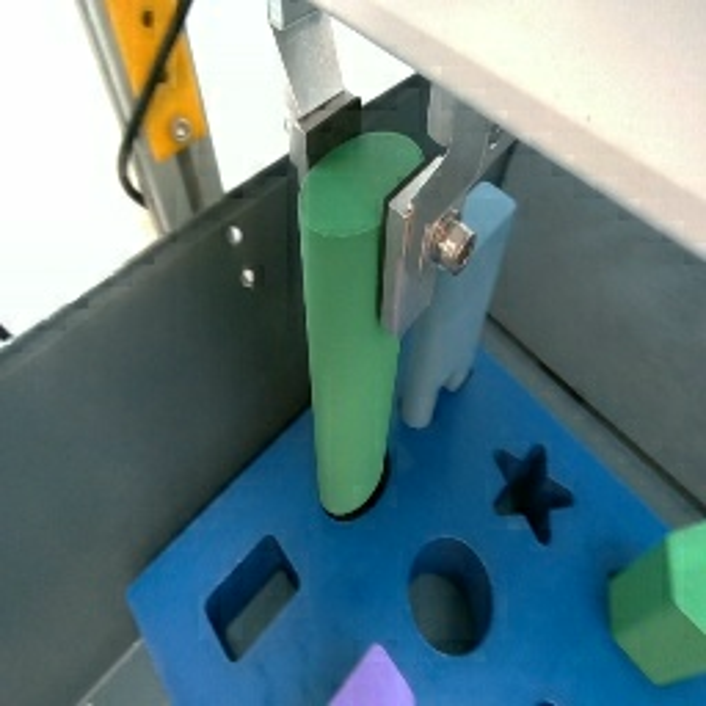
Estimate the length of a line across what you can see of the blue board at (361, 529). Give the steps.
Actual size: about 25.7 cm
Endpoints: (186, 529), (663, 529)
Size in pixels = 663 - 186 = 477 px
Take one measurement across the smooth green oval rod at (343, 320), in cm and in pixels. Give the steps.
Actual size: about 14.4 cm
Endpoints: (322, 502), (365, 137)
Size in pixels = sqrt((365 - 322)^2 + (502 - 137)^2) = 368 px
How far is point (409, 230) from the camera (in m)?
0.113
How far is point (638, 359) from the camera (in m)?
0.302
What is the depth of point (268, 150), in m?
0.434
